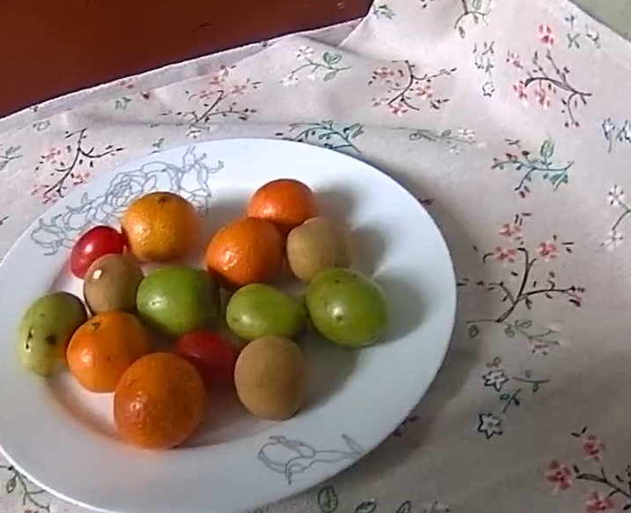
Prompt: Tell me the distance between the white plate located at x=422, y=282 and the spot at x=279, y=303. Measure in inches.
Response: Estimated: 2.3 in.

Prompt: Compute the depth of the white plate located at x=422, y=282 in camera coordinates. Measure in inches.
Response: It's roughly 10.0 in from the lens.

Prompt: Which one is closer to the lens, the spot at x=76, y=419 or the spot at x=605, y=176, in this image?
Response: The spot at x=76, y=419 is closer.

Prompt: What's the distance from my viewpoint to the spot at x=390, y=412? Measure in inches.
Response: The spot at x=390, y=412 sits about 8.3 in away.

Prompt: Measure the spot at x=109, y=230 to the spot at x=117, y=215, straight line. Measure in inches.
Response: Looks like 1.5 in.

Prompt: From where the camera stands, is the spot at x=233, y=14 or the spot at x=117, y=215 closer?
Response: The spot at x=117, y=215 is closer to the camera.

